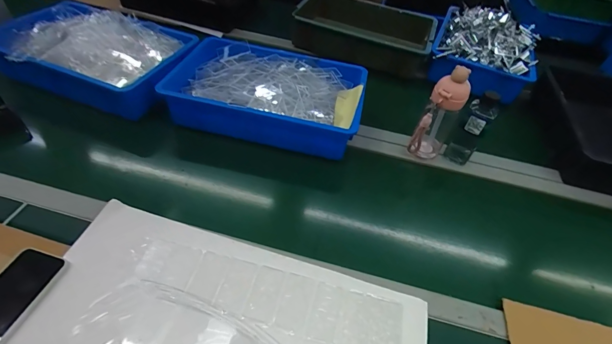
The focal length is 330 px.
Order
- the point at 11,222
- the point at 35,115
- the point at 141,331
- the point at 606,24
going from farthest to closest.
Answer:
the point at 606,24, the point at 35,115, the point at 11,222, the point at 141,331

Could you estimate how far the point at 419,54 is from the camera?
0.955 metres

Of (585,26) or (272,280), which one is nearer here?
(272,280)

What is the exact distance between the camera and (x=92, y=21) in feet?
2.698

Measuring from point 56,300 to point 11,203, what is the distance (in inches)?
10.36

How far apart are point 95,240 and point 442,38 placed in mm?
1079

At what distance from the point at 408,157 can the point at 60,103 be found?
969 millimetres

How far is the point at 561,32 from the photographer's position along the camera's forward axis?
1.476 metres

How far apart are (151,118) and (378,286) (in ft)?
2.029

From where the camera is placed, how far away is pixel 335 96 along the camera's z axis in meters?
0.763

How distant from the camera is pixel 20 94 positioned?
99.8 cm

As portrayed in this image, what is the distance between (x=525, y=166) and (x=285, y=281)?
23.97 inches

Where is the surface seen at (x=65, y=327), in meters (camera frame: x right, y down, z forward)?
(-0.315, 0.204, 0.431)

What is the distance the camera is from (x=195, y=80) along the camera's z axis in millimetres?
770

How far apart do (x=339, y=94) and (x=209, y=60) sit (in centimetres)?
34.2

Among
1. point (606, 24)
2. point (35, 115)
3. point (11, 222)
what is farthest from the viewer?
point (606, 24)

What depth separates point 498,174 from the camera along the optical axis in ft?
2.502

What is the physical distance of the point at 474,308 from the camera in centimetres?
51.4

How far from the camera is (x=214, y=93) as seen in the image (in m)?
0.750

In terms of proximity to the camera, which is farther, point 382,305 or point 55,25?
point 55,25

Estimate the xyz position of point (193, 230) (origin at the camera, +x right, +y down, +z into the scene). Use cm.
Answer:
(-19.2, 10.1, 56.2)

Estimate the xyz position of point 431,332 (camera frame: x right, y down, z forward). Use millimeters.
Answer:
(184, 236, 481)
